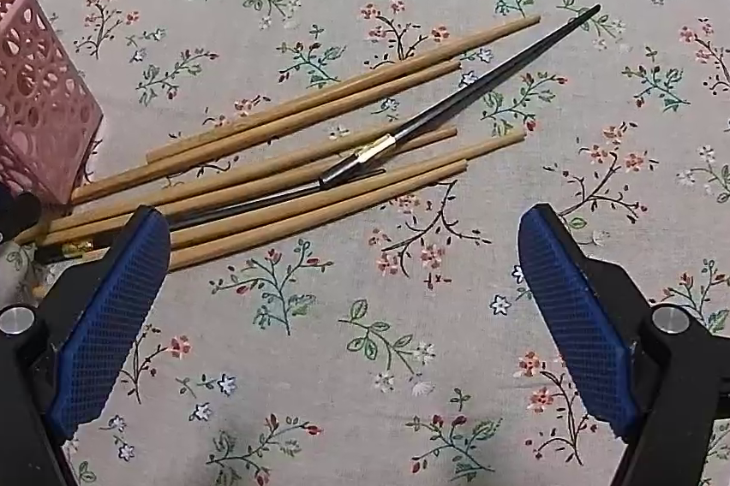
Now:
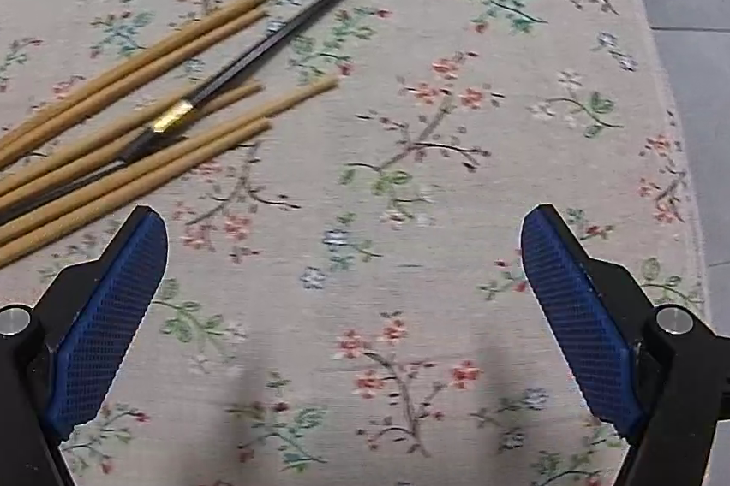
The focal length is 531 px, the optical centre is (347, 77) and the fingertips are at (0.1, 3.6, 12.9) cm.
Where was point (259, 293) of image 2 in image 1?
[449, 317]
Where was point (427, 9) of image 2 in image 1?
[597, 82]
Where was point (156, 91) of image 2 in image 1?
[351, 123]
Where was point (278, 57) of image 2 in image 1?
[471, 107]
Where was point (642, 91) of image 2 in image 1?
out of view
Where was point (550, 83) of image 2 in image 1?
[693, 155]
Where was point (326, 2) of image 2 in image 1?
[514, 64]
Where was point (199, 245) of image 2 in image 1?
[394, 270]
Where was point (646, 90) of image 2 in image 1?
out of view
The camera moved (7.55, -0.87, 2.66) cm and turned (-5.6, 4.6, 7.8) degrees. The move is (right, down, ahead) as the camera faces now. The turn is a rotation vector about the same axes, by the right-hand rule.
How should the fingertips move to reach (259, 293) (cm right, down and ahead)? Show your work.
Match in image 1: (449, 317)
Lens distortion: too large to triangulate
Depth by eye ≈ 19.9 cm
Right of the camera ≈ -3.5 cm
Down from the camera ≈ 8.7 cm
Offset = (right, down, depth) − fingertips = (-3.5, 8.7, 19.9) − (0.1, 3.6, 12.9) = (-3.6, 5.1, 7.0) cm
Between the fingers? no
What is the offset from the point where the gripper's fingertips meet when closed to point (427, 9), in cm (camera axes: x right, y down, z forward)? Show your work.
Match in image 1: (597, 82)
Lens distortion: too large to triangulate
Depth by eye ≈ 25.2 cm
Right of the camera = (x − centre x) × depth ÷ focal length = (427 − 347) × 25.2 ÷ 531 = 3.8 cm
Down from the camera = (y − centre y) × depth ÷ focal length = (9 − 77) × 25.2 ÷ 531 = -3.2 cm
Offset = (right, down, depth) − fingertips = (3.8, -3.2, 25.2) − (0.1, 3.6, 12.9) = (3.7, -6.8, 12.3) cm
Between the fingers? no
